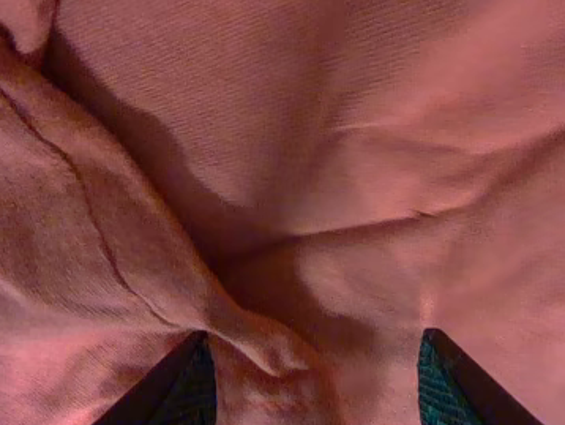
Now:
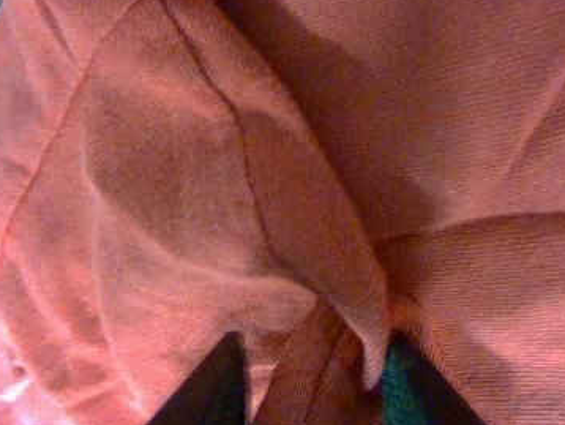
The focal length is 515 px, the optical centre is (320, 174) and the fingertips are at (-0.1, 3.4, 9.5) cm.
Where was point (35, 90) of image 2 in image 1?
out of view
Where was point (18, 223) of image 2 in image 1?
out of view
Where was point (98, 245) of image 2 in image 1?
out of view
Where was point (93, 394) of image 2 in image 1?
out of view
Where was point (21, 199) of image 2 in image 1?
out of view
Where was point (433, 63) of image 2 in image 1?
[226, 114]
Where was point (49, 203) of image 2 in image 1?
out of view
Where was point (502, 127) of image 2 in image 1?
[282, 164]
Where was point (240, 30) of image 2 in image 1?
[63, 90]
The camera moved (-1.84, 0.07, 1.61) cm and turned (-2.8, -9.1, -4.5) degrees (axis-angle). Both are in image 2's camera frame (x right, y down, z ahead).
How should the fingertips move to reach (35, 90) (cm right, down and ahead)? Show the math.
Same point in image 1: out of view, so can't triangulate
Depth: about 10.5 cm
Right of the camera = (x - centre x) * depth / focal length = (35 - 320) * 10.5 / 515 = -5.8 cm
Down from the camera = (y - centre y) * depth / focal length = (90 - 174) * 10.5 / 515 = -1.7 cm
From the fingertips = (right, down, depth) - fingertips = (-5.8, -1.7, 10.5) - (-0.1, 3.4, 9.5) = (-5.7, -5.1, 1.0) cm
Between the fingers? no
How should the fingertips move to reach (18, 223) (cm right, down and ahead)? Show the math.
Same point in image 1: out of view, so can't triangulate
Depth: about 12.8 cm
Right of the camera = (x - centre x) * depth / focal length = (18 - 320) * 12.8 / 515 = -7.5 cm
Down from the camera = (y - centre y) * depth / focal length = (223 - 174) * 12.8 / 515 = 1.2 cm
From the fingertips = (right, down, depth) - fingertips = (-7.5, 1.2, 12.8) - (-0.1, 3.4, 9.5) = (-7.4, -2.2, 3.3) cm
Between the fingers? no
